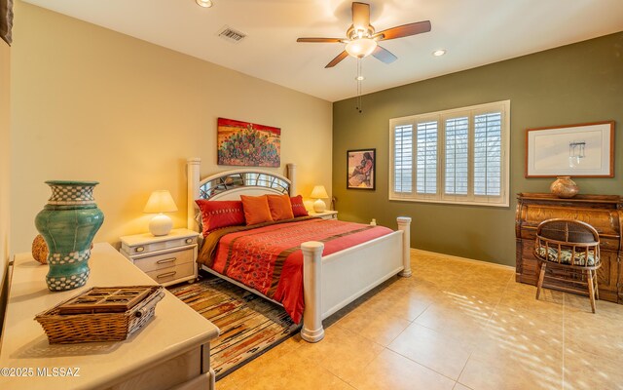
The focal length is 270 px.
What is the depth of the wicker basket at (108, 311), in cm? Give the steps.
Opposite edges: (34, 317), (155, 311)
Actual size ≈ 32.8 cm
Size in the image = √((155 − 34)² + (317 − 311)²) = 121 px
Depth = focal length × actual size ÷ size in the image = 270 × 32.8 ÷ 121 = 73.2 cm
